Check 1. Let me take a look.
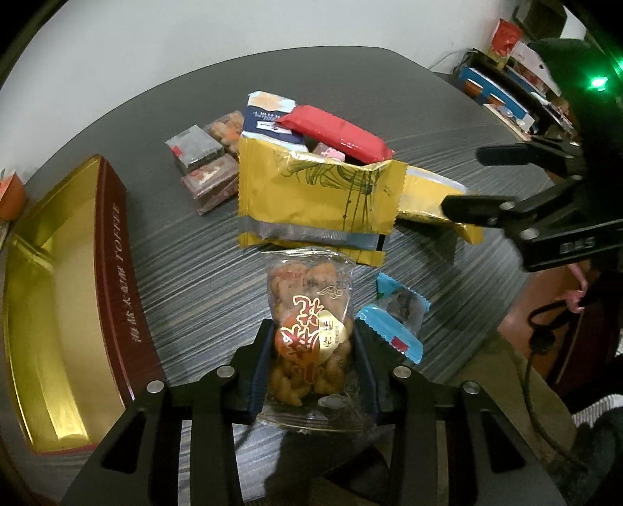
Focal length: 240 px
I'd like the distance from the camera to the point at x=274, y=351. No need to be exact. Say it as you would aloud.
One hundred four millimetres
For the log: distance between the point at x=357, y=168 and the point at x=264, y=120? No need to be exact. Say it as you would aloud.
One hundred five millimetres
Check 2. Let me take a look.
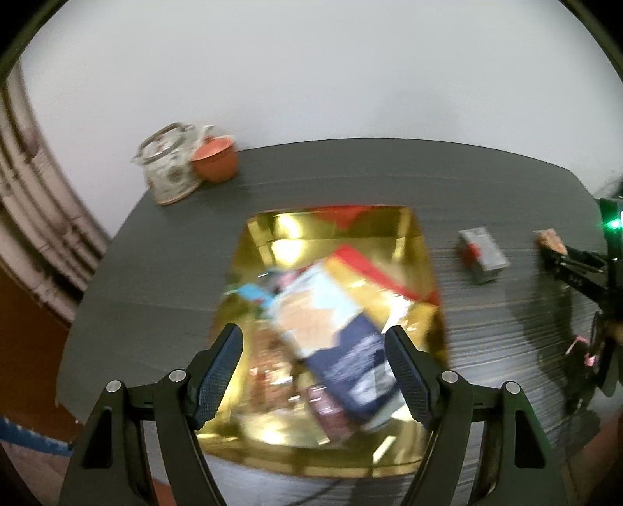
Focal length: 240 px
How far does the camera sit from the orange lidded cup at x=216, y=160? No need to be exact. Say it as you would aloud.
Three hundred fifty-four millimetres
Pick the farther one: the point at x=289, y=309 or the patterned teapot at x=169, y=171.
The patterned teapot at x=169, y=171
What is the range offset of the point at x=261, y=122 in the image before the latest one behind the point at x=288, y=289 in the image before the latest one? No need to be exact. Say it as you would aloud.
Fifty-seven millimetres
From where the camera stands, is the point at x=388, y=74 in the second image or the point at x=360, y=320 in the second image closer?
The point at x=360, y=320 in the second image
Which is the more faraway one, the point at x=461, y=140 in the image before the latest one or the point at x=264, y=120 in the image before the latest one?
The point at x=461, y=140 in the image before the latest one
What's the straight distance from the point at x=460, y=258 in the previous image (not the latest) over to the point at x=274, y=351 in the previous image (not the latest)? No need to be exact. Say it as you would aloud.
One hundred sixty-one millimetres
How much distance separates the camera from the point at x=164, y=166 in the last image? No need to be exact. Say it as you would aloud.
Three hundred forty-three millimetres
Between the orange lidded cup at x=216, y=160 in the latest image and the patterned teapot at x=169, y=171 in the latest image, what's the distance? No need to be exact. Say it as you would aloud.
Ninety-five millimetres
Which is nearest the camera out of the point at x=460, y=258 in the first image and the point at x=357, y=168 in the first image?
The point at x=357, y=168 in the first image
